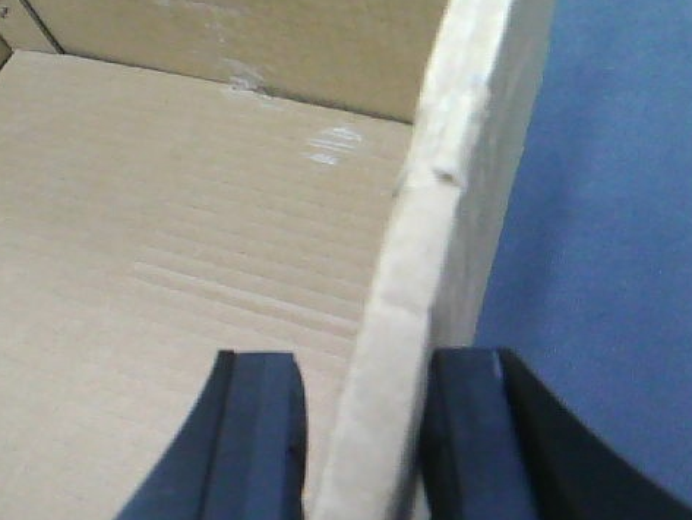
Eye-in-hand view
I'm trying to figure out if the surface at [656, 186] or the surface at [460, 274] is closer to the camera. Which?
the surface at [460, 274]

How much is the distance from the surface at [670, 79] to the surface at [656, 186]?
about 0.108 m

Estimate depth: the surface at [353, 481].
about 0.086 m

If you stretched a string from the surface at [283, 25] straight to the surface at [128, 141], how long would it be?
about 0.105 m

